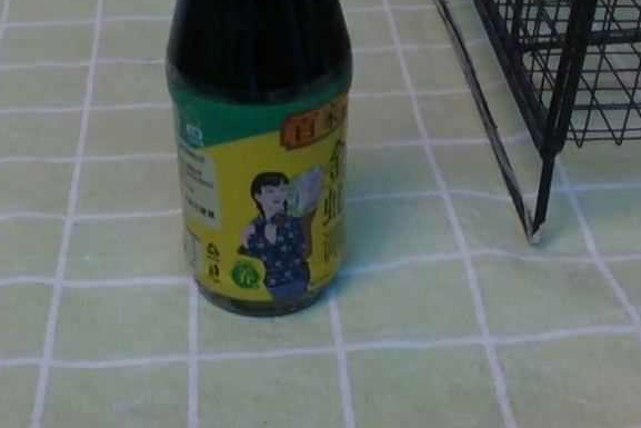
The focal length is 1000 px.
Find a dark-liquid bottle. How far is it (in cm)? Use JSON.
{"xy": [257, 50], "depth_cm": 27.7}
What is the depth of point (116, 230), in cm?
37.9
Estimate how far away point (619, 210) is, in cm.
37.6
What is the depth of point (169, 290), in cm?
35.4
